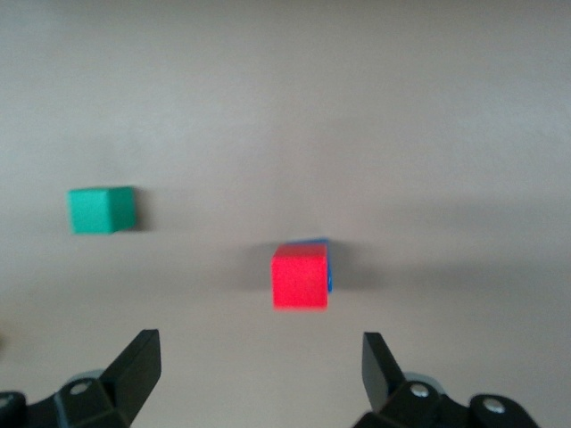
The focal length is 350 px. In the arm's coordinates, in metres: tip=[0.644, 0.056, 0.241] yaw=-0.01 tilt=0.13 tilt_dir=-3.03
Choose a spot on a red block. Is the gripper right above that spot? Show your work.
Red block: at (298, 265)
Spot straight below the gripper: (297, 256)
Offset right in the picture ~ 0.001 m
Offset up in the picture ~ -0.007 m
Picture right, in the arm's axes = (cos(yaw), sin(yaw)) = (cos(-0.01), sin(-0.01)) = (1.000, -0.010)
Picture up, in the arm's axes = (-sin(yaw), cos(yaw)) = (0.010, 1.000)
Move = offset right * picture right + offset up * picture up = 0.001 * (1.000, -0.010) + (-0.007) * (0.010, 1.000) = (0.001, -0.007) m
New position = tip + move = (0.644, 0.056) + (0.001, -0.007) = (0.645, 0.049) m
Length of the move = sqrt(0.001**2 + (-0.007)**2) = 0.007 m
Lined up (within 0.02 m)? 0.007 < 0.02, so yes
